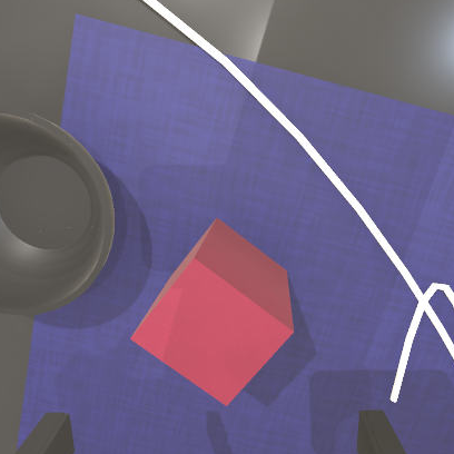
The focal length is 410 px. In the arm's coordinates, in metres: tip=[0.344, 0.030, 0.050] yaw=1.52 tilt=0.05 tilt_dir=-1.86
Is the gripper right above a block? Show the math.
Block: at (219, 314)
Where the gripper would land: (230, 345)
Gap right in the image ≈ -0.004 m
Gap up in the image ≈ 0.013 m
Image right, in the arm's axes = (cos(yaw), sin(yaw)) = (cos(1.52), sin(1.52)) = (0.051, 0.999)
Image up, in the arm's axes = (-sin(yaw), cos(yaw)) = (-0.999, 0.051)
Move = gap right × image right + gap up × image up = -0.004 × (0.051, 0.999) + 0.013 × (-0.999, 0.051) = (-0.013, -0.003) m
Target = tip + move = (0.344, 0.030) + (-0.013, -0.003) = (0.331, 0.027) m
Distance to move = √((-0.013)² + (-0.003)²) = 0.013 m
Lined up (within 0.02 m)? 0.013 < 0.02, so yes
